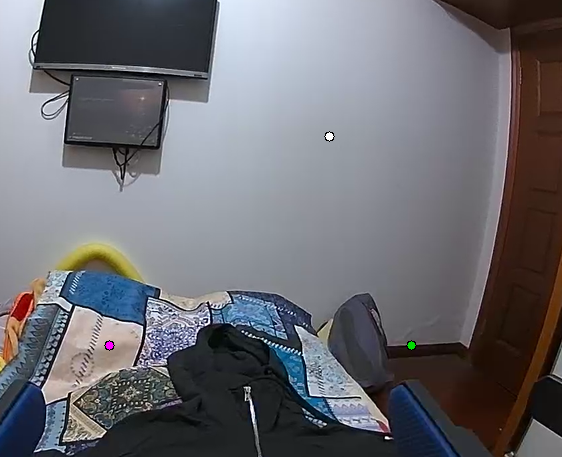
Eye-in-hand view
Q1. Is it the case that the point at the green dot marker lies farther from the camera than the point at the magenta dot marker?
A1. yes

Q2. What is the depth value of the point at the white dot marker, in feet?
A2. 6.2 ft

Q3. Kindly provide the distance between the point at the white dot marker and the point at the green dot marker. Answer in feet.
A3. 4.2 ft

